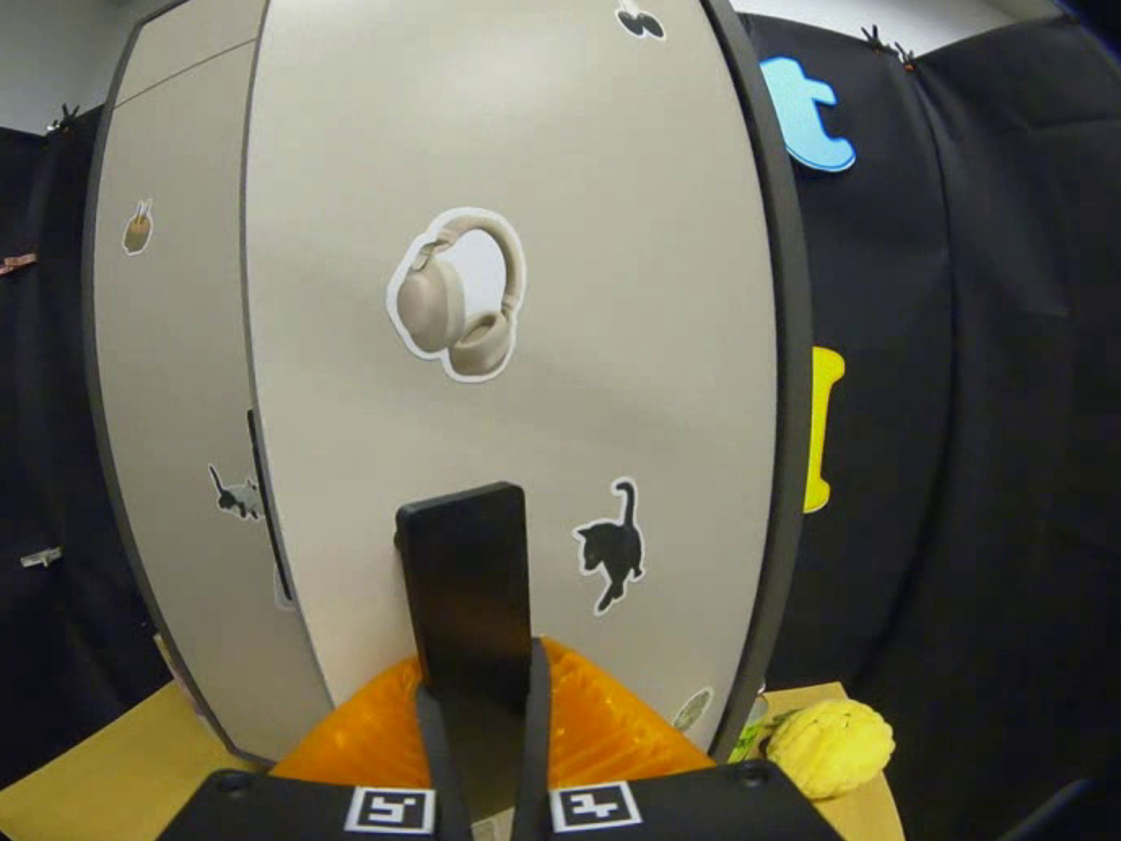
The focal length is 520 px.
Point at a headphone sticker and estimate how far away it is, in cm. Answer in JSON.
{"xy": [456, 334], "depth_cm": 13.0}
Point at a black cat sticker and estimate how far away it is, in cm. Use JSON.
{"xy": [615, 553], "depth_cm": 15.5}
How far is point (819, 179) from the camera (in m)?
0.367
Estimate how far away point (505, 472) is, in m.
0.138
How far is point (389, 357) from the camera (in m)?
0.125
